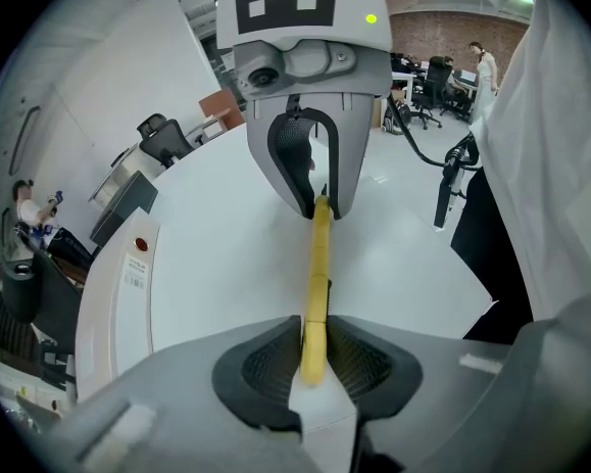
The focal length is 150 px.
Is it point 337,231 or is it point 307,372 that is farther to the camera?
point 337,231

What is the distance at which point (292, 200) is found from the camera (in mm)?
129

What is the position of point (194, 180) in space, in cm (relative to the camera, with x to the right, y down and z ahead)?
(-25.0, -13.8, 33.6)

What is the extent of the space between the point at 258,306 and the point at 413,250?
5.73 inches

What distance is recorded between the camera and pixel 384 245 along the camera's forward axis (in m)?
0.124

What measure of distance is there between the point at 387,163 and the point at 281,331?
1.787m

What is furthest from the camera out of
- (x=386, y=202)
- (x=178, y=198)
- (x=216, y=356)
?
(x=178, y=198)

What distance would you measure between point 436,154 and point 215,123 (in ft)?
8.680

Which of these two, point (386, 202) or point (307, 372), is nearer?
point (307, 372)

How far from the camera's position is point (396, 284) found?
0.336 ft

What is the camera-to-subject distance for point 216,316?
0.429ft

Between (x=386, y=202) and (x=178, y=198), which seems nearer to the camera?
(x=386, y=202)

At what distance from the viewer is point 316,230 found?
0.401 ft

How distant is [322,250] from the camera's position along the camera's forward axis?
123 millimetres

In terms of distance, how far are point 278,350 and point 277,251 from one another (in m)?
0.095

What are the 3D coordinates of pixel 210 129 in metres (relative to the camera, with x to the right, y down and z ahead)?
(-1.056, -1.307, 1.561)

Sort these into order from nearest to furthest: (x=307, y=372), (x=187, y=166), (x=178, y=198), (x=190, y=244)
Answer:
(x=307, y=372) < (x=190, y=244) < (x=178, y=198) < (x=187, y=166)

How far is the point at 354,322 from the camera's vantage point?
0.319 feet

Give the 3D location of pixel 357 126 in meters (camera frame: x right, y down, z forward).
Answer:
(0.035, -0.065, 0.074)

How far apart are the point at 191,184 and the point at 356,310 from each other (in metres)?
0.412

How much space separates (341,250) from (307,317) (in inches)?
2.52

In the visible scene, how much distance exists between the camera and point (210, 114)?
1663 mm

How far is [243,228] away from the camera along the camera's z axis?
7.38 inches
